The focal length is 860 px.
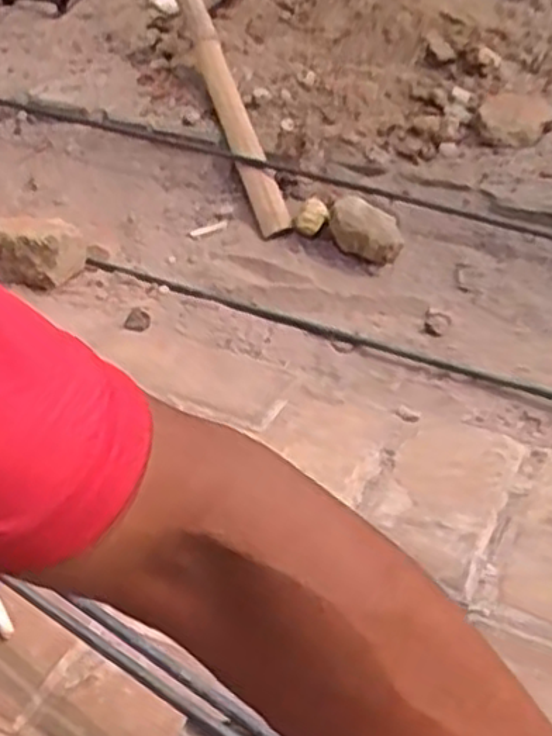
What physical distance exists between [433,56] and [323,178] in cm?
30.1

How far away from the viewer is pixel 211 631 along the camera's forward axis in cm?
27.0

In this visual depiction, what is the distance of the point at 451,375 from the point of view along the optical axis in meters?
0.821

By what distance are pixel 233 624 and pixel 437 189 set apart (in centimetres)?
82.1

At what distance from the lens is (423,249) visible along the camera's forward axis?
3.229 feet

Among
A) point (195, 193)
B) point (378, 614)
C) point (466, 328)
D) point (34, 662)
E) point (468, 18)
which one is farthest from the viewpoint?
point (468, 18)

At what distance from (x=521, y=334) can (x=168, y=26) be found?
901mm

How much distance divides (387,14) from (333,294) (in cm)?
57.5

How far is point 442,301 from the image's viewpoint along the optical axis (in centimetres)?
91.5

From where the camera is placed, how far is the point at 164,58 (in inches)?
51.20

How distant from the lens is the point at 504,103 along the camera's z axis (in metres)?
1.130

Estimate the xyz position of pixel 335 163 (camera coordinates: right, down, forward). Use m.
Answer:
(0.073, -0.247, 1.069)

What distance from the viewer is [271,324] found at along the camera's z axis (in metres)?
0.884

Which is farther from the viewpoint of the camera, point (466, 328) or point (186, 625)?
point (466, 328)

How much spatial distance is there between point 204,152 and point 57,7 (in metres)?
0.614

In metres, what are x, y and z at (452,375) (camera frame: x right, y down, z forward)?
(0.167, 0.007, 0.822)

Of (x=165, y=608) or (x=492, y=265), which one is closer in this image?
(x=165, y=608)

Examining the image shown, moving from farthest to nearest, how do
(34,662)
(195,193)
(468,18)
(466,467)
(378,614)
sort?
1. (468,18)
2. (195,193)
3. (466,467)
4. (34,662)
5. (378,614)

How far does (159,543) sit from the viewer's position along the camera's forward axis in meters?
0.252

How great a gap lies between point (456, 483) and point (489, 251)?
36.0 centimetres

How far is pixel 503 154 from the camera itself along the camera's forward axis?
3.369 ft

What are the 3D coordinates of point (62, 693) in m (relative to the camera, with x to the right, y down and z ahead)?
(-0.133, 0.202, 0.526)

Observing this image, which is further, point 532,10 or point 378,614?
point 532,10
